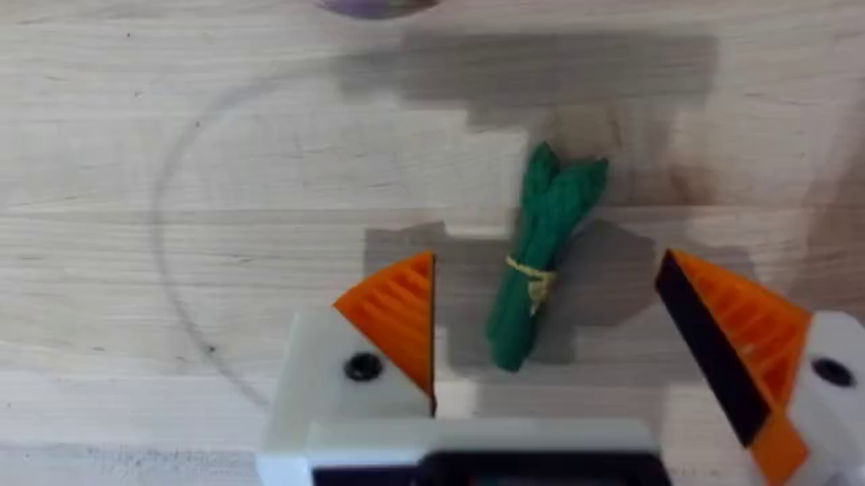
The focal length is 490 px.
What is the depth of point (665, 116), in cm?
21.7
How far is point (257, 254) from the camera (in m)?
0.253
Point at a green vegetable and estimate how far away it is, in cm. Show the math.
Pixel: (542, 257)
Opposite edges: (501, 369), (570, 162)
Size in pixels = sqrt((570 - 501)**2 + (369 - 162)**2) = 218 px
True size ~ 9.7 cm
Depth = focal length * true size / size in pixels = 490 * 9.7 / 218 = 21.8 cm
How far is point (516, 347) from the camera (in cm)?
22.3
